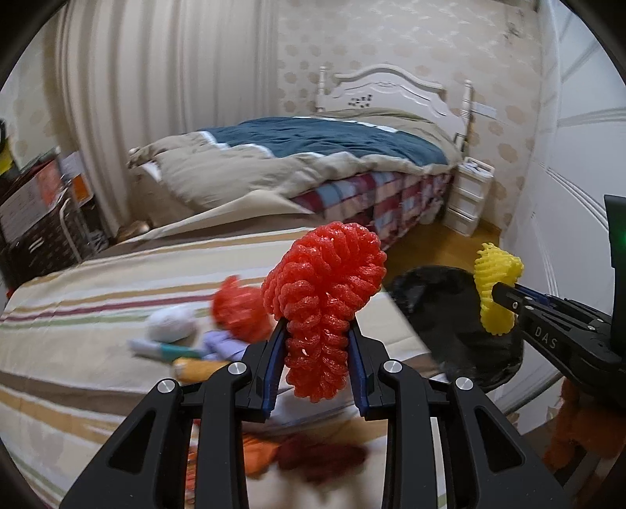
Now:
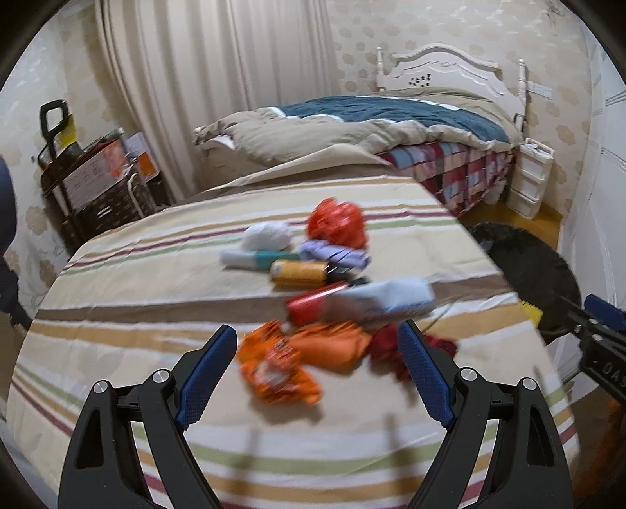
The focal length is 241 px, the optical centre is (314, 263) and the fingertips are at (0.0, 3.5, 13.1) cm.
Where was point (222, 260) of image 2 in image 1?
[131, 348]
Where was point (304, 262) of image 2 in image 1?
[206, 359]
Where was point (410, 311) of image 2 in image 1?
[315, 420]
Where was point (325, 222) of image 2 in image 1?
[227, 310]
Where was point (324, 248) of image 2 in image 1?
[226, 342]
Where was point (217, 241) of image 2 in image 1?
[129, 317]
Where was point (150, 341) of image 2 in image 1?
[82, 429]
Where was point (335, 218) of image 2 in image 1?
[235, 309]
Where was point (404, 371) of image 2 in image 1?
[313, 474]
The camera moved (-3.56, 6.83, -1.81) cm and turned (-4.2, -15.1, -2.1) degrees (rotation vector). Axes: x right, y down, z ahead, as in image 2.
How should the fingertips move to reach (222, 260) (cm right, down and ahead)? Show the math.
Match in image 1: (131, 348)
Lens distortion: too large to triangulate
Depth ≈ 24.9 cm
Right of the camera ≈ -10.1 cm
Down from the camera ≈ -0.3 cm
Offset = (right, down, depth) - fingertips = (-10.1, -0.3, 24.9) - (0.0, 3.5, 13.1) = (-10.1, -3.8, 11.8) cm
Between the fingers? no
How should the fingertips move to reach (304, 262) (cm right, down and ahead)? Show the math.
Match in image 1: (206, 359)
Lens distortion: too large to triangulate
Depth ≈ 21.9 cm
Right of the camera = (x - centre x) × depth / focal length = (304 - 314) × 21.9 / 241 = -0.9 cm
Down from the camera = (y - centre y) × depth / focal length = (262 - 263) × 21.9 / 241 = -0.1 cm
Offset = (right, down, depth) - fingertips = (-0.9, -0.1, 21.9) - (0.0, 3.5, 13.1) = (-0.9, -3.6, 8.8) cm
Between the fingers? no
